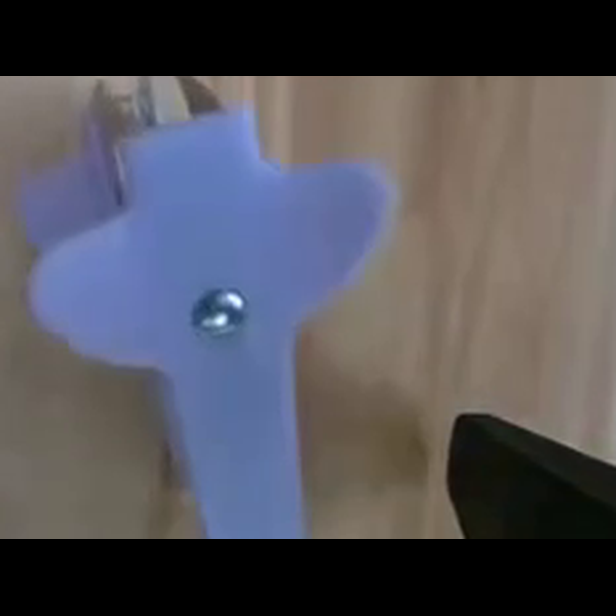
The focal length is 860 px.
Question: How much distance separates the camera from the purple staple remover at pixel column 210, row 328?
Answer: ~8cm

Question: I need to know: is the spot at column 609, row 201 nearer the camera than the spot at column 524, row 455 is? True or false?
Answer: false

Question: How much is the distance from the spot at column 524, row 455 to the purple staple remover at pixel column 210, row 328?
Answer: ~4cm

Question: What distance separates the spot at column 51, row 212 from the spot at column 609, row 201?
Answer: ~8cm

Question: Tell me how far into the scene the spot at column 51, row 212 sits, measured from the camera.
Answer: ~11cm

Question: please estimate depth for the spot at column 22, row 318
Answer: ~11cm

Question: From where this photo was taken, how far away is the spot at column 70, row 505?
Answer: ~11cm

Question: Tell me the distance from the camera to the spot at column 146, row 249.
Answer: ~7cm

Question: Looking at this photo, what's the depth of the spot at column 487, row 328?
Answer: ~13cm

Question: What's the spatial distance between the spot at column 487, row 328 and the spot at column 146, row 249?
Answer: ~7cm

